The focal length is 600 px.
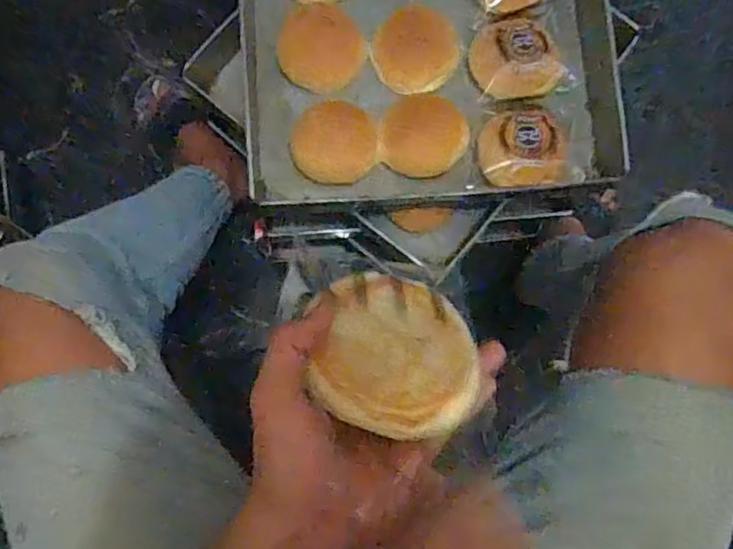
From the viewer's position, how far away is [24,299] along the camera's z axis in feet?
1.426

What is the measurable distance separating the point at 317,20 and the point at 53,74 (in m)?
0.317

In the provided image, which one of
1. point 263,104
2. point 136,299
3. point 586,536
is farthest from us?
point 263,104

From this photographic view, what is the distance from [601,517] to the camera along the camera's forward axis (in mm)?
395

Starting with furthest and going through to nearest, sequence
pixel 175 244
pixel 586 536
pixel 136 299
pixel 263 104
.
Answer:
pixel 263 104 > pixel 175 244 > pixel 136 299 > pixel 586 536

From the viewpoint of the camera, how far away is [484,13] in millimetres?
742

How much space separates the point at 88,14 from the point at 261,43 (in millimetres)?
201

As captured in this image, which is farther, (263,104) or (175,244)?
(263,104)

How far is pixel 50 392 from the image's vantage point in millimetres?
432

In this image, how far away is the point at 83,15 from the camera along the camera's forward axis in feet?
2.241

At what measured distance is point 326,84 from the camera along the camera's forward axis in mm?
734

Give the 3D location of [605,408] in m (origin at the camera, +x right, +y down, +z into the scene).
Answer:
(0.161, 0.091, 0.417)

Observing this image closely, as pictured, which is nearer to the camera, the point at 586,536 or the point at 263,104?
the point at 586,536

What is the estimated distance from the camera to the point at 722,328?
438 millimetres

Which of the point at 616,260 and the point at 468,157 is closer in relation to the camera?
the point at 616,260

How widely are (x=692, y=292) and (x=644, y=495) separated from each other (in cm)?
15.2

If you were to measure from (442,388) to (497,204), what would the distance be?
433 mm

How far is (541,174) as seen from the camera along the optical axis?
2.235ft

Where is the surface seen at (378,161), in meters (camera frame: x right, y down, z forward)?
(0.012, -0.130, 0.704)

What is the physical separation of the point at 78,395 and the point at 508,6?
0.636 metres

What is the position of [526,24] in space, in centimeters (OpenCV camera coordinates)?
(18.7, -29.4, 72.9)

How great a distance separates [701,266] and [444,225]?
33.1cm

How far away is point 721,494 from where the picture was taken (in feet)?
1.326
